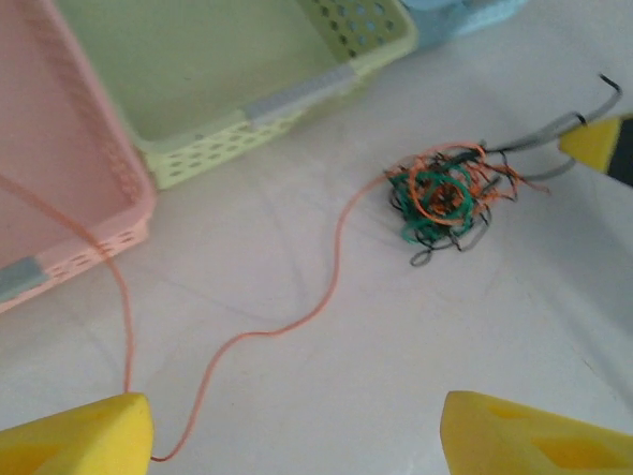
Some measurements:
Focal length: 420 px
If this photo were rotated 180 degrees, would the green basket at pixel (207, 79) end up left of centre? -> no
If the image were mistakenly rotated a full 360 degrees, which side of centre would the green basket at pixel (207, 79) land on, right or left? -> left
Is the pink basket at pixel (28, 107) closest to the left or right edge of the photo? -> left
